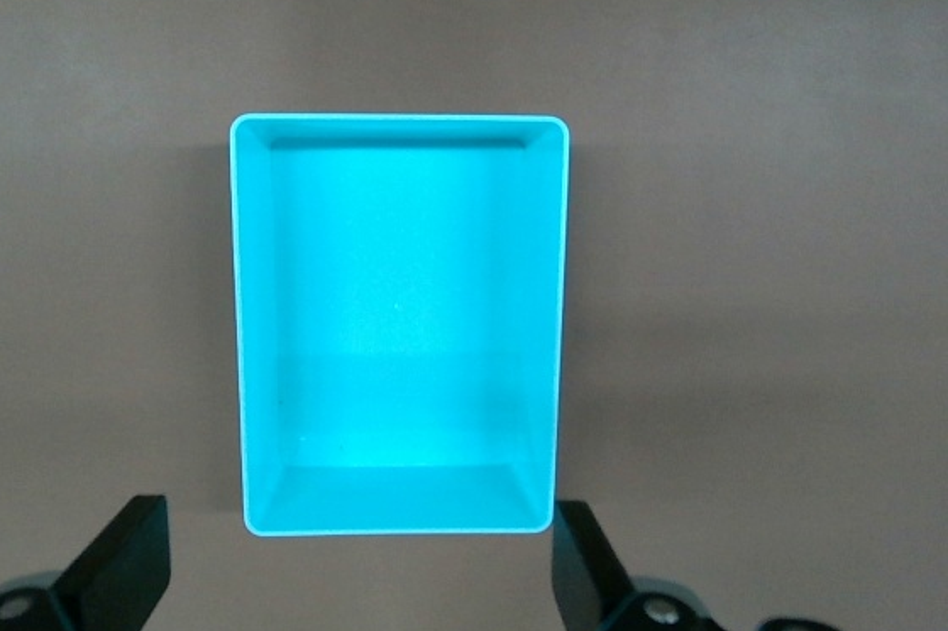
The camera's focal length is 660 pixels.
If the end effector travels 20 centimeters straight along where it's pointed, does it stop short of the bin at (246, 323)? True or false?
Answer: true
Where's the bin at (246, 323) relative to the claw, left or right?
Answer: left
